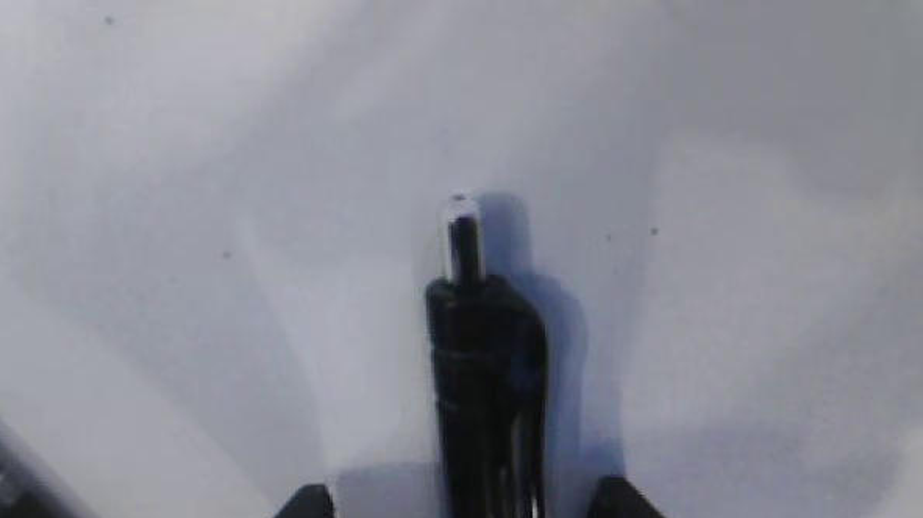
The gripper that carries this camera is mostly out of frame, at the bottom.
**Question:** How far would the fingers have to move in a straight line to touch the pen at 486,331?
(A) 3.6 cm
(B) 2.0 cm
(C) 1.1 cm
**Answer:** (A) 3.6 cm

